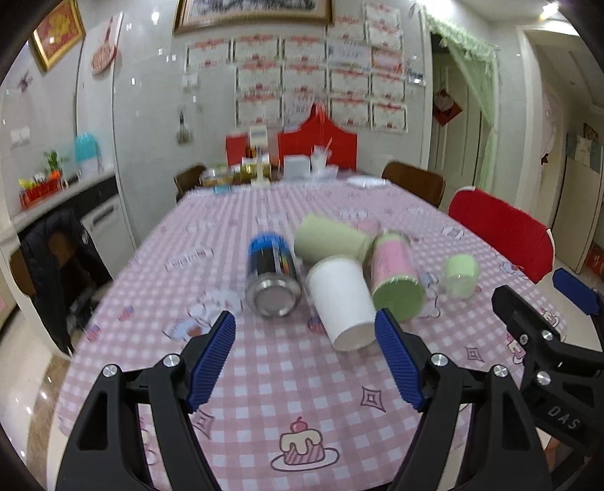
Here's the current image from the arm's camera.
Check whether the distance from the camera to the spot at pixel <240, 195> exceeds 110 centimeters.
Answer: no
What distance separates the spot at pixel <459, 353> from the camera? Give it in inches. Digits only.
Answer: 8.4
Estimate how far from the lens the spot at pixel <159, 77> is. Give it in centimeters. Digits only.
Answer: 87.6
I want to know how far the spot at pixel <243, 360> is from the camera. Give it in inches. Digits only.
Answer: 8.8
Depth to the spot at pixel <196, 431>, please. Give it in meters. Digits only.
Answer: 0.145
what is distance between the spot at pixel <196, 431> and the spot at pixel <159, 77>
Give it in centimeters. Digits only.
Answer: 158.5
